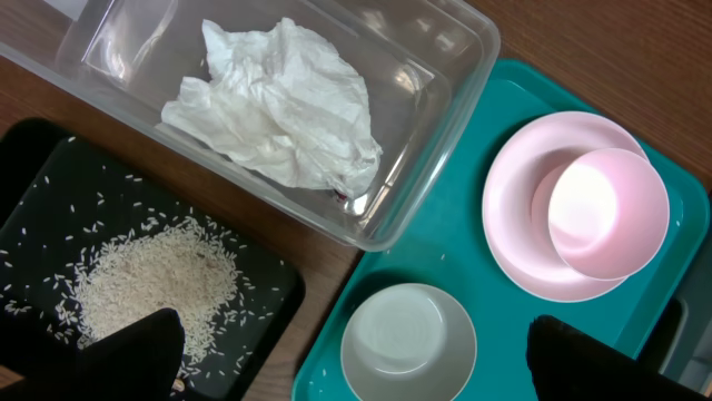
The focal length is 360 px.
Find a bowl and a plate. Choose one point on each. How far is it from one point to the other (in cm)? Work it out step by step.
Bowl: at (408, 343), depth ≈ 35.7 cm
Plate: at (562, 135), depth ≈ 35.8 cm
Difference in the image plane ≈ 25.7 cm
Depth difference = 35.8 - 35.7 = 0.1 cm
Distance = √(difference in the image plane² + depth difference²) = √(25.7² + 0.1²) = 25.7 cm
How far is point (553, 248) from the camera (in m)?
0.352
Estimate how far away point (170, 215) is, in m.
0.331
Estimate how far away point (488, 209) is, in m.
0.355
